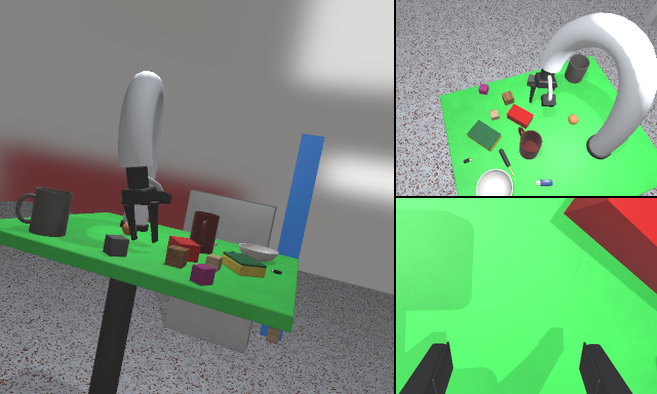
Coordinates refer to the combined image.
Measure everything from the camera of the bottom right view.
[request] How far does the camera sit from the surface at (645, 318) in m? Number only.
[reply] 0.139
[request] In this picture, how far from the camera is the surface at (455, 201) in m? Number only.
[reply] 0.104
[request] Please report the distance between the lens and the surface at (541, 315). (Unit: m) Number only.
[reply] 0.125
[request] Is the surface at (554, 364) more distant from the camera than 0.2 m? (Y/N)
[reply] N.
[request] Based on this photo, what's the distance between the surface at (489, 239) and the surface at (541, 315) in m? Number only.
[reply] 0.047
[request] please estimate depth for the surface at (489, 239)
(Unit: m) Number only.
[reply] 0.111
